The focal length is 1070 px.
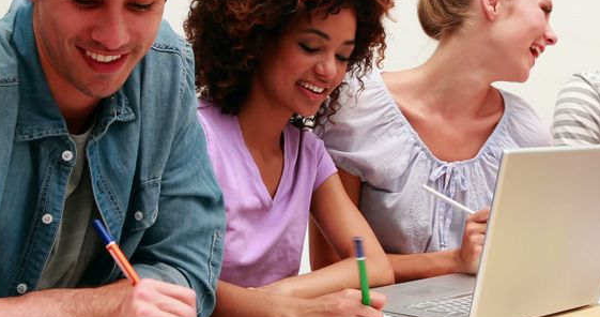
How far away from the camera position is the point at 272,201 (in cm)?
205

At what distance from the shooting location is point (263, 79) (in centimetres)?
206

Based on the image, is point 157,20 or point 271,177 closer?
point 157,20

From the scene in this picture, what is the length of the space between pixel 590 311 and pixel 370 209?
672 mm

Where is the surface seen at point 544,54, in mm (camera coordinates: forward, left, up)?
(3740, -861, 367)

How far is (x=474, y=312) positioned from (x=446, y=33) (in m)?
1.13

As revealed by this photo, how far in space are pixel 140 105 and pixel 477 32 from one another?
117 cm

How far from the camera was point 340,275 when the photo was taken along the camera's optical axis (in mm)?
1904

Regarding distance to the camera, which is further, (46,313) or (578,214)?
(578,214)

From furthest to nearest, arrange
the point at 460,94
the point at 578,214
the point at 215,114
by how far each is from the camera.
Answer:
the point at 460,94, the point at 215,114, the point at 578,214

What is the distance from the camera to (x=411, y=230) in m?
2.32

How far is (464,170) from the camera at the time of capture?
2365 millimetres

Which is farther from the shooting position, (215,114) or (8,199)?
(215,114)

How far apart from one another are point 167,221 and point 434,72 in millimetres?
1097

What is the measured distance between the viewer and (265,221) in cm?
204

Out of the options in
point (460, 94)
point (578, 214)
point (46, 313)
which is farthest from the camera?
point (460, 94)

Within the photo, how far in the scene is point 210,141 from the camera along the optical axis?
201cm

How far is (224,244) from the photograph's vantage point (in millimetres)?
1808

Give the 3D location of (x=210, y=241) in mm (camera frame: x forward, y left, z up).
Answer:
(1597, 133, -123)

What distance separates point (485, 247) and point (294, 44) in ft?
2.17

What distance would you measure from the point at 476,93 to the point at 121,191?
117 centimetres

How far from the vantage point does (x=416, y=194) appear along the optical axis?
2328 millimetres

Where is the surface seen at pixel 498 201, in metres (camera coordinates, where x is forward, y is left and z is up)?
(1.50, -0.28, -0.06)
